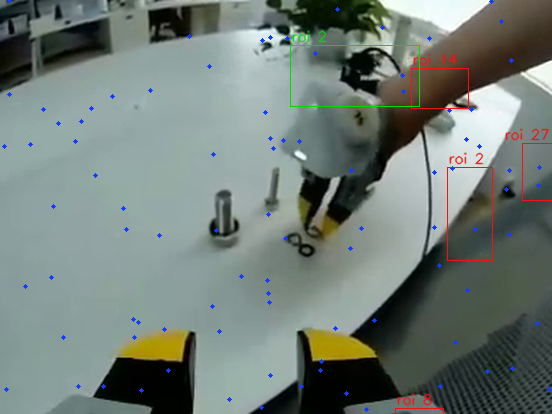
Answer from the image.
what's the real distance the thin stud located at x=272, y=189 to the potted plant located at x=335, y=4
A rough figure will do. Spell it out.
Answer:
seven hundred seventy-one millimetres
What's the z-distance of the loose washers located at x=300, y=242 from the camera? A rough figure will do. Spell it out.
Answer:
three hundred sixty-two millimetres
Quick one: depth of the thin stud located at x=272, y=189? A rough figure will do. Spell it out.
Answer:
three hundred seventy-eight millimetres
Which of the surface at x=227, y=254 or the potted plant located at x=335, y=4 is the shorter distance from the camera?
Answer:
the surface at x=227, y=254
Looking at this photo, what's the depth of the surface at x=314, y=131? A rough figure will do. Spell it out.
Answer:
two hundred nineteen millimetres
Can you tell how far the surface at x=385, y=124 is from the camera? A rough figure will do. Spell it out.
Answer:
two hundred forty-two millimetres
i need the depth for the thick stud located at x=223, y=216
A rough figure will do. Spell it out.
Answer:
three hundred nineteen millimetres
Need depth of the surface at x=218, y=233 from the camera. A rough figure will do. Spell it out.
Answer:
three hundred thirty-five millimetres
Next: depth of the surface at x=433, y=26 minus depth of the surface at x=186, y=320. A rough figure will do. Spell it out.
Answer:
one thousand seven hundred fifty-two millimetres
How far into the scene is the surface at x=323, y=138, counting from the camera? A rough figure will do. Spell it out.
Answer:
two hundred eighteen millimetres
